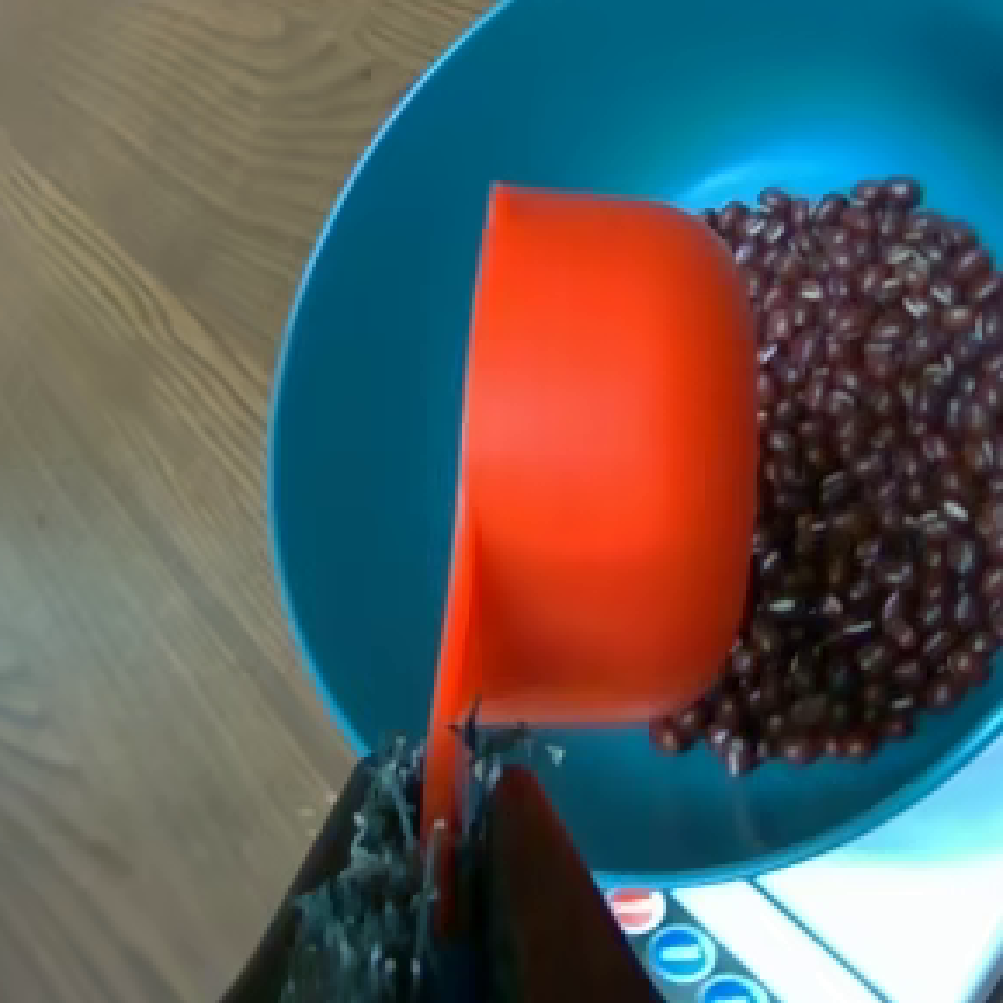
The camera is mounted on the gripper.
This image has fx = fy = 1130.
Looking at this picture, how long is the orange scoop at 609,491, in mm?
56 millimeters.

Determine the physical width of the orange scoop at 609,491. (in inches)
1.2 inches.

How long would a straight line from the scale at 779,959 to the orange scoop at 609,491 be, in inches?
6.4 inches.

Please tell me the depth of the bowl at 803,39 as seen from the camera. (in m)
0.215 meters.

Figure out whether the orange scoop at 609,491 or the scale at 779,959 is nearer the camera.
The orange scoop.

